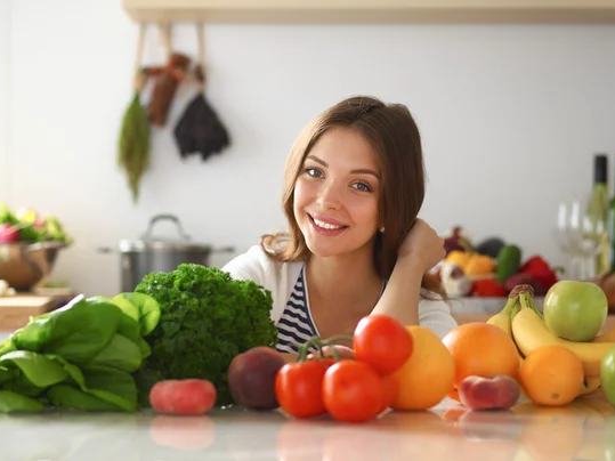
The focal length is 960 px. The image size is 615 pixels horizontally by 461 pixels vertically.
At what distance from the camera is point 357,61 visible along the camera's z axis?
10.7 feet

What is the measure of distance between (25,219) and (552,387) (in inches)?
84.2

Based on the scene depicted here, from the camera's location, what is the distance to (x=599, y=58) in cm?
328

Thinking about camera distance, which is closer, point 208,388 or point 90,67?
point 208,388

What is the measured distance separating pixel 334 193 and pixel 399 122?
21 centimetres

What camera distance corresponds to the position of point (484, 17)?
3147 millimetres

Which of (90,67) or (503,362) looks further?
(90,67)

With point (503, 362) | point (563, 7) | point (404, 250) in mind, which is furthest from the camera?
point (563, 7)

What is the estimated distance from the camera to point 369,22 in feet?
10.6

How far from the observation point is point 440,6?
9.77ft

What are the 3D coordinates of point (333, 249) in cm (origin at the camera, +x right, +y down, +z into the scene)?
(4, 3, 151)

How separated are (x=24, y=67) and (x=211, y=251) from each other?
97 centimetres

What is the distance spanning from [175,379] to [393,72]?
244cm

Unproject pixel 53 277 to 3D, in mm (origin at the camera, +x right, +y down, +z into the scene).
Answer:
(-854, 159, 3230)

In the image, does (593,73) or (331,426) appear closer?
(331,426)

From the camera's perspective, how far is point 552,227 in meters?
3.23

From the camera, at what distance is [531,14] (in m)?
3.09

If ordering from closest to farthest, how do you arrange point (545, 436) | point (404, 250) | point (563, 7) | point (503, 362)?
point (545, 436)
point (503, 362)
point (404, 250)
point (563, 7)

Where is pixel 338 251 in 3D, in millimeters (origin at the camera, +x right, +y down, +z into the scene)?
(49, 33, 1525)

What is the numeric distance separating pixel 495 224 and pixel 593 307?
7.29ft

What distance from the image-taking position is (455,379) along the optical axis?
100 centimetres

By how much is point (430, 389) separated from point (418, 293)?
643 millimetres

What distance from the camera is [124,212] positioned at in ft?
10.6
